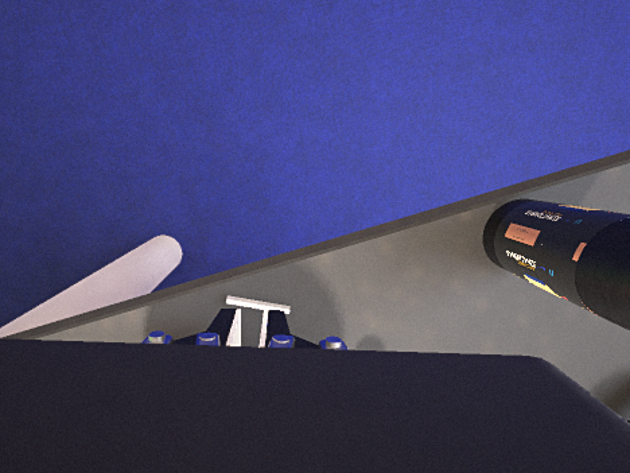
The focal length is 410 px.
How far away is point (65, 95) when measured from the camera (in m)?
0.89

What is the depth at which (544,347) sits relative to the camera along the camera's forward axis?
293mm

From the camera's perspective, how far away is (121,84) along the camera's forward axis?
895 mm

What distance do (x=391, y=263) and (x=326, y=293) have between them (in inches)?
1.84

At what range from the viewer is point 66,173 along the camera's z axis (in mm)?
918

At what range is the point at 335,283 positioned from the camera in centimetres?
27.4

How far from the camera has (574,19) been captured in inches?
37.48

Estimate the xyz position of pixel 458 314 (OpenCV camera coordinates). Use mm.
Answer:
(95, 53, 285)

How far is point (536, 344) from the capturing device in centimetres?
29.3

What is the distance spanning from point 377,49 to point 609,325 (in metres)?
0.79

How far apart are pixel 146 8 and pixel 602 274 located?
0.99 metres

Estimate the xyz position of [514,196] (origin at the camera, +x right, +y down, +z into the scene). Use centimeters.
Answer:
(12.5, -2.5, 27.3)

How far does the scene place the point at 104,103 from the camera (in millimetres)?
898
